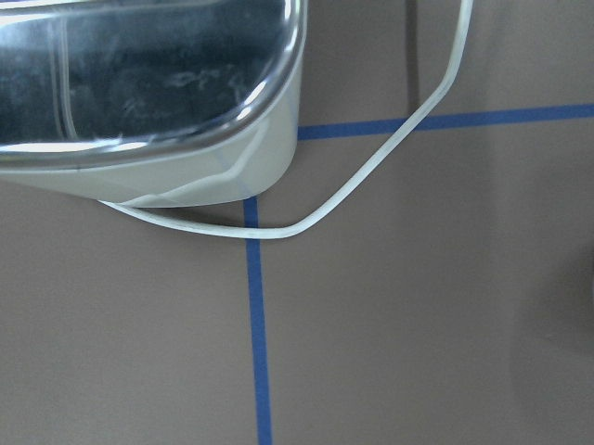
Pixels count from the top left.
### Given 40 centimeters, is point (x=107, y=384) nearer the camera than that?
Yes.

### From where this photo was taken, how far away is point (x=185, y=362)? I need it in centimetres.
30.6

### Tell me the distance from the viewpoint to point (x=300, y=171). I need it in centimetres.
31.0

